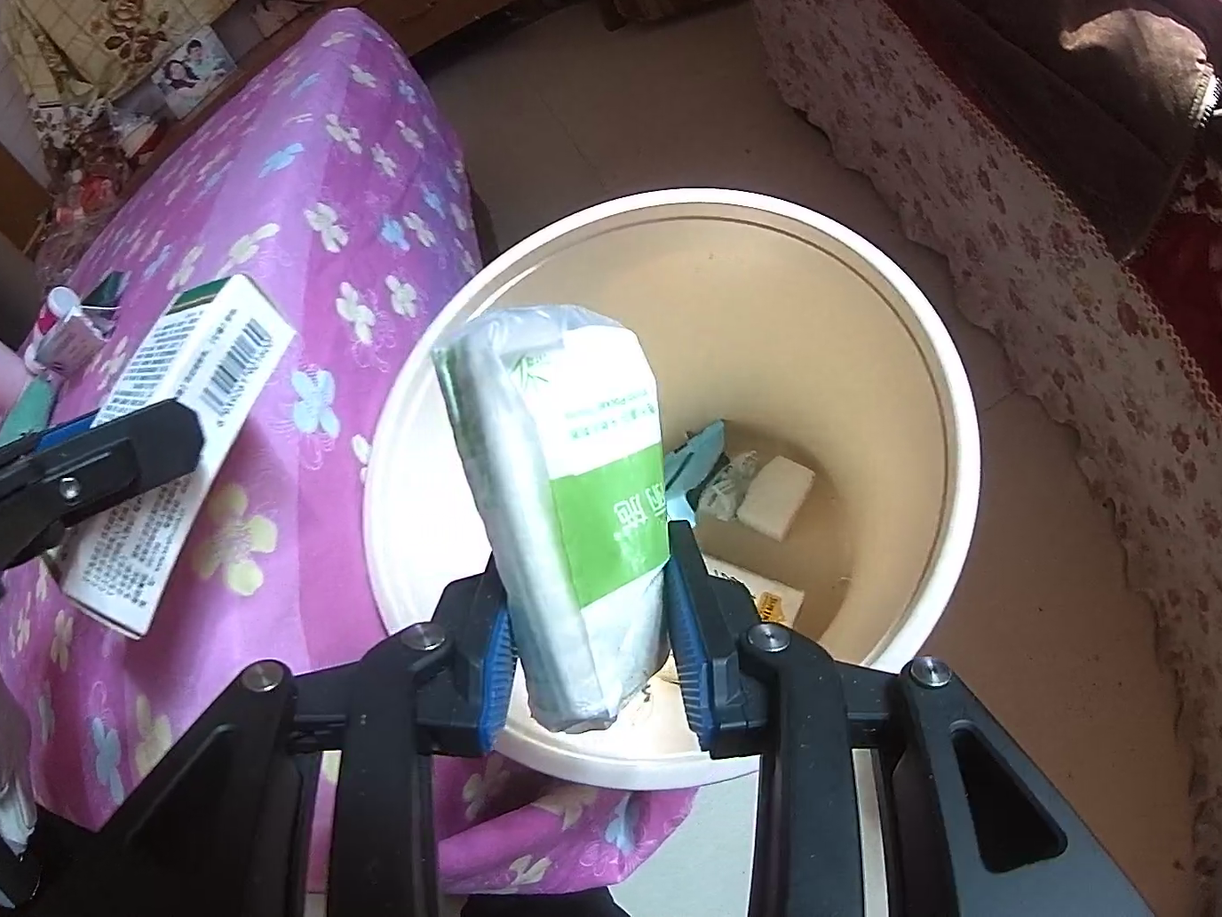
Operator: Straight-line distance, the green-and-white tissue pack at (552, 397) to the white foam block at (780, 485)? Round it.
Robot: around 0.35 m
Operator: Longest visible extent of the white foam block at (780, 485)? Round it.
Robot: around 0.06 m
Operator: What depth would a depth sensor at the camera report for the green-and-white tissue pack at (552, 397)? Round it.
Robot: around 0.09 m
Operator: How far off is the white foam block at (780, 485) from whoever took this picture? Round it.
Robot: around 0.40 m
